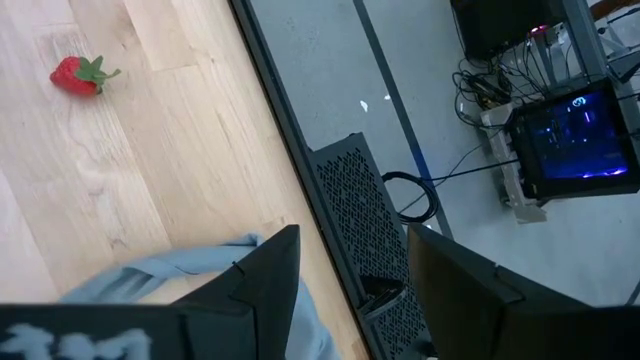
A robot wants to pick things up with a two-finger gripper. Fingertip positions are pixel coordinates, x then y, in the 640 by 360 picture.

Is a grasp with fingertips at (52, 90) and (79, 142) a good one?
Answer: No

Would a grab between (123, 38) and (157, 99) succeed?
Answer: No

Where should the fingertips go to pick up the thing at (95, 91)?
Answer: [[79, 54], [101, 104]]

